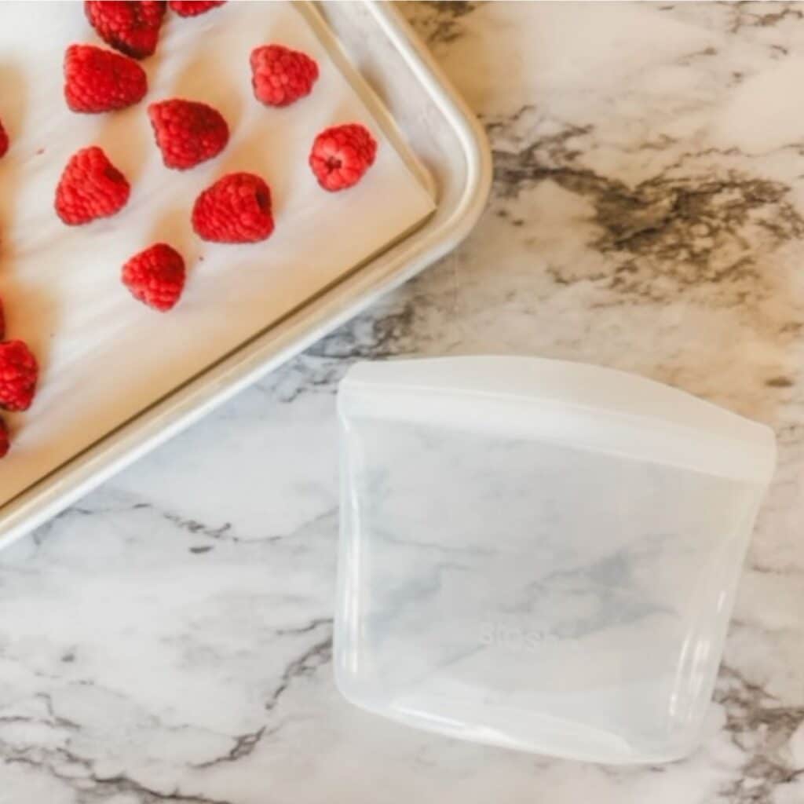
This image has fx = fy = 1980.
Hey, how wide's the fresh raspberry at column 234, row 210? Reply in plain English.

To grasp the fresh raspberry at column 234, row 210, the gripper must open about 21 mm.

Hey, how wide's the raspberry at column 101, row 79? Reply in plain English.

To grasp the raspberry at column 101, row 79, the gripper must open about 19 mm.

Please report the distance between the lens and the clear silicone bag at column 541, row 553. Reply in plain English.

From where the picture was taken, the clear silicone bag at column 541, row 553 is about 590 mm away.

How far are the clear silicone bag at column 541, row 553 and the fresh raspberry at column 234, row 210 from each other? Reply in plain English.

Measured in 3D, the distance from the clear silicone bag at column 541, row 553 to the fresh raspberry at column 234, row 210 is 139 mm.

